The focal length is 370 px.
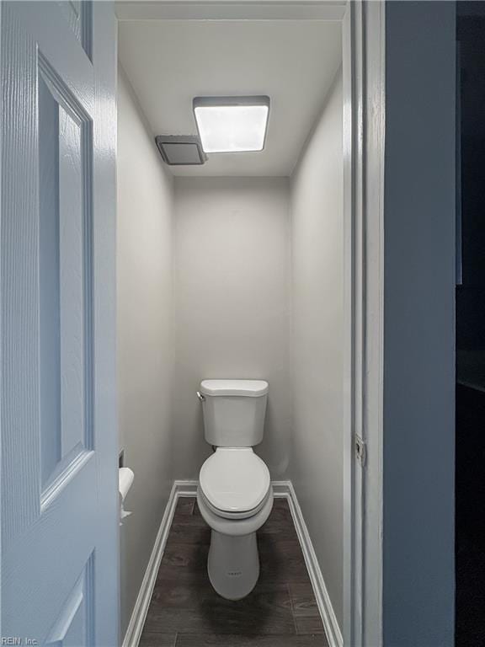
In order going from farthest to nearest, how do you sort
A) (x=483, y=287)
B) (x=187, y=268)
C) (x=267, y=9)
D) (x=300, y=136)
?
(x=187, y=268) > (x=300, y=136) > (x=483, y=287) > (x=267, y=9)

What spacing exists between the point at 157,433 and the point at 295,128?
1806mm

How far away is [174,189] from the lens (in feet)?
8.58

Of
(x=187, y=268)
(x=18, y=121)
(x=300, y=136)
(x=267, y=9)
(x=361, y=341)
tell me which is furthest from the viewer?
(x=187, y=268)

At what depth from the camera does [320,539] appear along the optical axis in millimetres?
1712

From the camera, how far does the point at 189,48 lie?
4.51 ft

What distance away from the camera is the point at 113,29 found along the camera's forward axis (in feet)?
2.64

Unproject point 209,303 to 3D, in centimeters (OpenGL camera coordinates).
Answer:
(-24, 14, -264)

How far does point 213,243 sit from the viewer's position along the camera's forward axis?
103 inches

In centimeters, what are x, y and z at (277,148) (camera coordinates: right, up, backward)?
(21, 103, -220)

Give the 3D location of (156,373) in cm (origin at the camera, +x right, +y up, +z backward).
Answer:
(-47, -27, -203)

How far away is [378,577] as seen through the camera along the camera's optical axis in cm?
73

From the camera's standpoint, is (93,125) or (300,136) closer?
(93,125)

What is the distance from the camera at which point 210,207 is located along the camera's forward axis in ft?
8.59

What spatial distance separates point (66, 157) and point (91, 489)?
542mm

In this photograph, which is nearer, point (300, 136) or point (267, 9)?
point (267, 9)

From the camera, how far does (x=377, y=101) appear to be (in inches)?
28.9

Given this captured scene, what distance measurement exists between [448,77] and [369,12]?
0.22m

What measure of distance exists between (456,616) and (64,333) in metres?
1.55

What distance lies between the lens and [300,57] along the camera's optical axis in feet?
4.67

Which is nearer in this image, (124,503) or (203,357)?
(124,503)

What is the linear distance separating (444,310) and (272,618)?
1552 millimetres

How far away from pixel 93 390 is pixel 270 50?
1.40 meters
